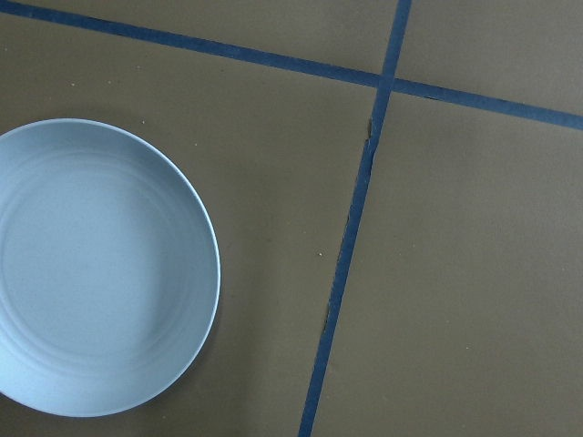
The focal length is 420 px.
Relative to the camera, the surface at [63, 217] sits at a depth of 33.7 centimeters.
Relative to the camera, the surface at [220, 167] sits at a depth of 33.4 centimeters.
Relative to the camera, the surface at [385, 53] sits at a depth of 32.1 centimeters.
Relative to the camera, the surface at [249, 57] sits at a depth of 32.7 centimeters.
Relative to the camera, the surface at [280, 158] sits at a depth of 33.1 centimeters.
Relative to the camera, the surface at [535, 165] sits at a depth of 32.1 centimeters.
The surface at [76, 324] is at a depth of 34.2 centimeters.
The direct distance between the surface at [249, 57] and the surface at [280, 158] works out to 8.2 centimeters.
